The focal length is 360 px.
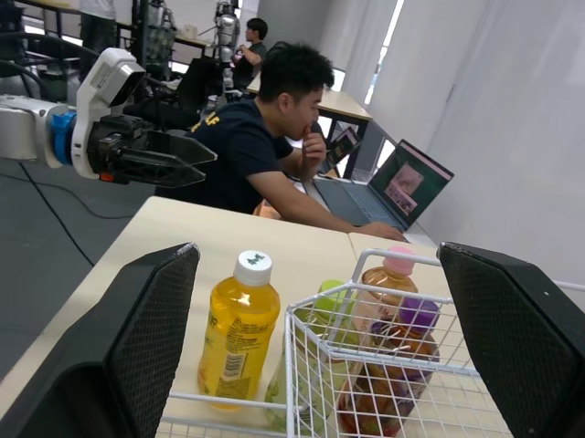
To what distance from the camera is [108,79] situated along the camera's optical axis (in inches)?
11.74

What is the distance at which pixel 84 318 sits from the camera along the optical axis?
0.205 feet

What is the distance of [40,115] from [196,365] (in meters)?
0.280

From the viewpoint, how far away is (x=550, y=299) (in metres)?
0.067

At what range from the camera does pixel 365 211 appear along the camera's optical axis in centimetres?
117.8

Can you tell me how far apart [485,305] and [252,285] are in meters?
0.224

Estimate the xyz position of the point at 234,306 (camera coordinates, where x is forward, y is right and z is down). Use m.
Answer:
(0.291, -0.049, 0.070)

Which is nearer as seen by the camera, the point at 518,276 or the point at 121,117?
the point at 518,276

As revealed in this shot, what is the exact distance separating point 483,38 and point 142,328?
58.58 inches

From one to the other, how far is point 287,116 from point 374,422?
813 mm

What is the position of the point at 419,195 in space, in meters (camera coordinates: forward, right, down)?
(1.127, 0.394, -0.080)

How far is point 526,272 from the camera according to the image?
74 millimetres

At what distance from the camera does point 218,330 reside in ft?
0.974

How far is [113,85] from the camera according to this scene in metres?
0.301

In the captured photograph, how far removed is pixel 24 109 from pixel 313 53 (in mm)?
765

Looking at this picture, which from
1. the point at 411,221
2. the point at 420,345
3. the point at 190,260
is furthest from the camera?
the point at 411,221

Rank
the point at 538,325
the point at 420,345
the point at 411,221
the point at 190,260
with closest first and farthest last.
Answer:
the point at 538,325, the point at 190,260, the point at 420,345, the point at 411,221

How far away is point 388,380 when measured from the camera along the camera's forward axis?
0.281 metres

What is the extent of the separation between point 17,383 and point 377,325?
1.052 feet

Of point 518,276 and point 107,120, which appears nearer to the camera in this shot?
point 518,276

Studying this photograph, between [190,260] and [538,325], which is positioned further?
[190,260]

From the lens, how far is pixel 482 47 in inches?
47.99

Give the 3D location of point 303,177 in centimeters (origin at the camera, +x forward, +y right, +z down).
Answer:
(124.2, 3.4, -15.0)
